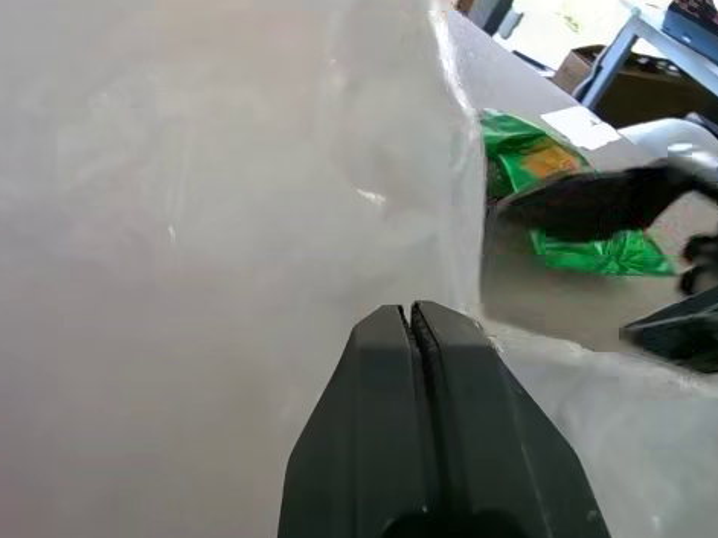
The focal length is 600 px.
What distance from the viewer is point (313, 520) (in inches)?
2.27

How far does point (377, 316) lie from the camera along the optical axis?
8.9 centimetres

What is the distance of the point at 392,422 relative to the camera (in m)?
0.064

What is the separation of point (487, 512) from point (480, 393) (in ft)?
0.050

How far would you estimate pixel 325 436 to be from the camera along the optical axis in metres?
0.066

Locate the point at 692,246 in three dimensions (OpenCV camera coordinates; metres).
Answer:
(0.125, -0.008, 0.226)

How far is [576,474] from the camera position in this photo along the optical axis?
62 millimetres

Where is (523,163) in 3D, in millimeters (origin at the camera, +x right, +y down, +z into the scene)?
(108, -69, 399)

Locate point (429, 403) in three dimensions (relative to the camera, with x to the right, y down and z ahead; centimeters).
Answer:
(0.8, 1.6, 7.0)

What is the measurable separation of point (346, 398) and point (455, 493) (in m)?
0.017

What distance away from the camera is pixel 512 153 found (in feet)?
1.335

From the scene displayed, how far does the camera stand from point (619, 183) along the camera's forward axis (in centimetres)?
22.2

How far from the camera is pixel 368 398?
6.7cm

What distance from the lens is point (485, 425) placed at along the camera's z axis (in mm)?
64
